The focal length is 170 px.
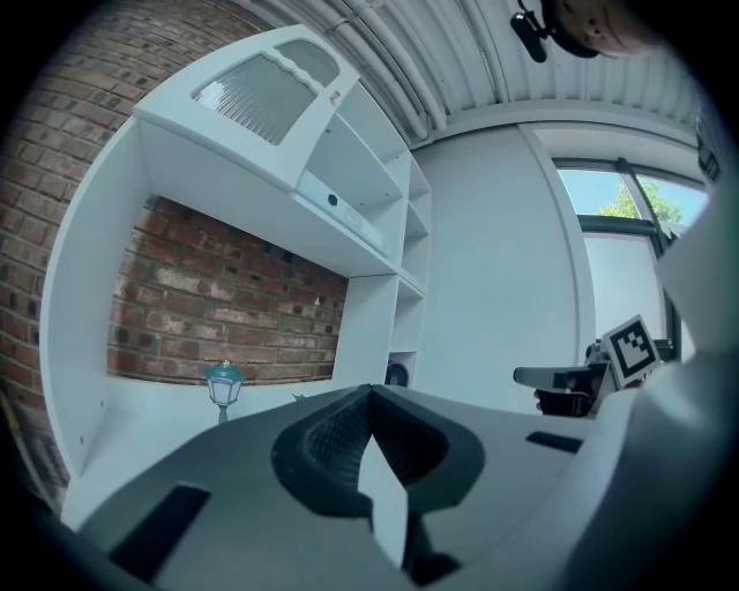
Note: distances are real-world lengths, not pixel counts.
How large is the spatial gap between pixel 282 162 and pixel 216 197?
0.180 m

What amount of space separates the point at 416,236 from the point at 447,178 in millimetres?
638

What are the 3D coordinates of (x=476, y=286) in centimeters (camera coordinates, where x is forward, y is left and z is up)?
(79.3, -54.1, 5.0)

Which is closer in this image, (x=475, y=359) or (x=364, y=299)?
(x=364, y=299)

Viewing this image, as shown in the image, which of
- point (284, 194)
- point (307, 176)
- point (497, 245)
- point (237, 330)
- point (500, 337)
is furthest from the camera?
point (497, 245)

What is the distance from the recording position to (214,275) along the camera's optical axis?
40.7cm

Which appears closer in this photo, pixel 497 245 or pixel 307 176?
pixel 307 176

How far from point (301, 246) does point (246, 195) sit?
0.736ft

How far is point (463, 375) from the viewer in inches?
28.22

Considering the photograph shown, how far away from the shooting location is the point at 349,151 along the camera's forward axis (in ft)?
1.510

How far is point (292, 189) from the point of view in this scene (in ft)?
0.863

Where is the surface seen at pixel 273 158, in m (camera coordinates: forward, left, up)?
(0.222, 0.157, 0.229)

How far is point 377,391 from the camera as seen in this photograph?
0.315 feet

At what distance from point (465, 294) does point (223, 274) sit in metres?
0.998

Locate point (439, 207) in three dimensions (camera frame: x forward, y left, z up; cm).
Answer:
(102.9, -46.7, 59.0)

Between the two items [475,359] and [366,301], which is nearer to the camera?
[366,301]

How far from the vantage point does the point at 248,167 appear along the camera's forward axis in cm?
20.6

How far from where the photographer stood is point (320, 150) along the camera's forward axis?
0.459 metres

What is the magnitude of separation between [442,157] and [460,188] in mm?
430

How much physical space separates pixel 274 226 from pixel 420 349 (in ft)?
2.594

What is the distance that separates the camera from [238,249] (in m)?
0.460

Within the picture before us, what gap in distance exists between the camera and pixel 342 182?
1.961 feet

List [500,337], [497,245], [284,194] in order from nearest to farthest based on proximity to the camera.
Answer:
[284,194], [500,337], [497,245]
